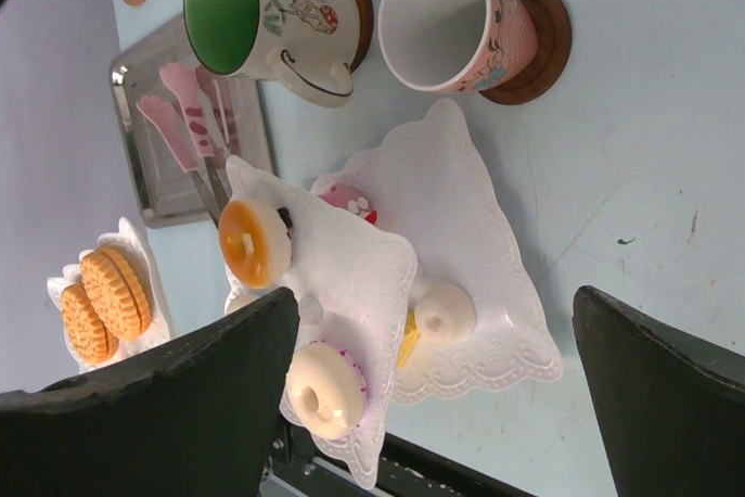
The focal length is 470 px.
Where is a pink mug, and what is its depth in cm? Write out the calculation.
Pixel: (456, 27)
Edges: (379, 34), (536, 34)
Size in pixels = 536 − 379 = 157 px
True size ≈ 10.7 cm
Distance from the camera = focal length × true size / size in pixels = 470 × 10.7 / 157 = 32.0 cm
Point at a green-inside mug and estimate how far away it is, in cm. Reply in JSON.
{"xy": [273, 27], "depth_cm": 35.3}
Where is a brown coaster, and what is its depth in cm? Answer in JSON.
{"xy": [525, 87], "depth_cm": 35.7}
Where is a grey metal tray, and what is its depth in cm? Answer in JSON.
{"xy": [171, 206], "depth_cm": 69.8}
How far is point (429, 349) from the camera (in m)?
0.46
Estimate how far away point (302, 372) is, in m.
0.32
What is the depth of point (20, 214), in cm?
68.6
